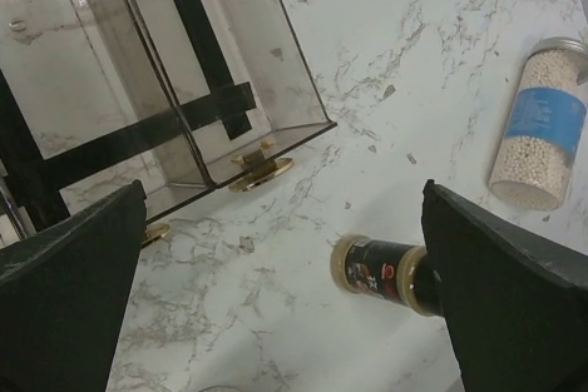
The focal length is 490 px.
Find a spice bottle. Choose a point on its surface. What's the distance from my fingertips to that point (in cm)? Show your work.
Where the fingertips would meet: at (282, 199), depth ≈ 14.9 cm
Spice bottle: at (532, 170), depth ≈ 39.4 cm
Forward = object depth − fingertip depth = 39.4 − 14.9 = 24.5 cm
Right of the fingertips ≈ 19.9 cm
Down from the fingertips ≈ 1.1 cm
Straight-line distance = √(forward² + right² + down²) = √(24.5² + 19.9² + 1.1²) = 31.6 cm
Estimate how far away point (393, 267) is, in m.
0.290
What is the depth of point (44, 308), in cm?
8.9
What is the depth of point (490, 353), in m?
0.101
